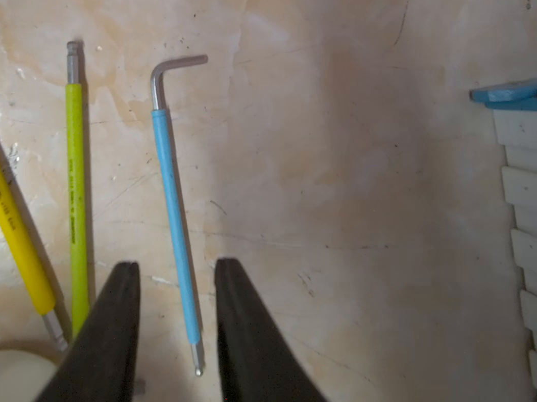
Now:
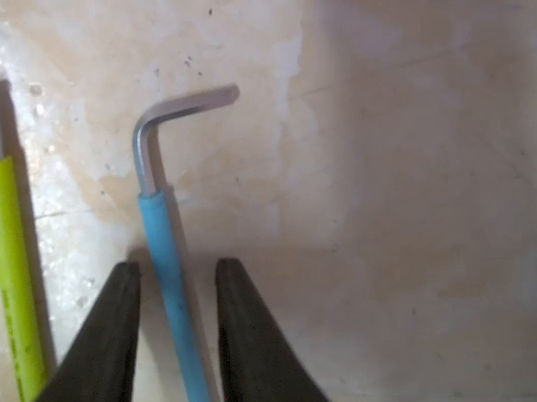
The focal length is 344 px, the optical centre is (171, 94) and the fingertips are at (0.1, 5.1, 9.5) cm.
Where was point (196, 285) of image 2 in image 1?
[179, 169]
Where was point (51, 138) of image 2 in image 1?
[104, 77]
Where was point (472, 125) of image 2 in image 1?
[327, 85]
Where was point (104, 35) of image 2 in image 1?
[138, 23]
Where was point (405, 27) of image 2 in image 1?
[292, 32]
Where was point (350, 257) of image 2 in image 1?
[266, 156]
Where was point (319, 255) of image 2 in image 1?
[249, 154]
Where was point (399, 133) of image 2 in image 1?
[290, 87]
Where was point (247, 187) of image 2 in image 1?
[210, 112]
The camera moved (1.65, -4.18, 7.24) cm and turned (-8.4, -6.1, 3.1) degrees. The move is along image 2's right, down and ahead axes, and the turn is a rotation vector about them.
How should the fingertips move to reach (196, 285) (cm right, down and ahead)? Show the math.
In image 1: (179, 169)
Lens distortion: small
Corrected for the turn = (179, 169) rotated by (8.4, 6.1, -3.1) degrees = (218, 116)
Shift in y = 116 - 285 = -169 px
Pixels from centre = 116 - 94 = 22 px
Depth = (focal length × move down - pixels from centre × move ahead) / shift = (344 × (-4.18) - 22 × 7.24) / (-169) = (-1437.92 - 159.28) / (-169) = -1597.2 / (-169) = 9.5 cm
Right of the camera ≈ 0.7 cm
Down from the camera ≈ 4.9 cm
Offset = (right, down, depth) - fingertips = (0.7, 4.9, 9.5) - (0.1, 5.1, 9.5) = (0.6, -0.2, 0.0) cm
Between the fingers? yes
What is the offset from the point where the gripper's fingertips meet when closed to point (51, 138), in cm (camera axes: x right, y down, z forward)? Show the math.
In image 1: (104, 77)
Lens distortion: small
Corrected for the turn = (104, 77) rotated by (8.4, 6.1, -3.1) degrees = (138, 29)
Shift in y = 29 - 138 = -109 px
Pixels from centre = 29 - 94 = -65 px
Depth = (focal length × move down - pixels from centre × move ahead) / shift = (344 × (-4.18) - (-65) × 7.24) / (-109) = (-1437.92 - (-470.6)) / (-109) = -967.32 / (-109) = 8.9 cm
Right of the camera = (x - centre x) × depth / focal length = (51 - 171) × 8.9 / 344 = -3.1 cm
Down from the camera = (y - centre y) × depth / focal length = (138 - 94) × 8.9 / 344 = 1.1 cm
Offset = (right, down, depth) - fingertips = (-3.1, 1.1, 8.9) - (0.1, 5.1, 9.5) = (-3.2, -4.0, -0.6) cm
Between the fingers? no
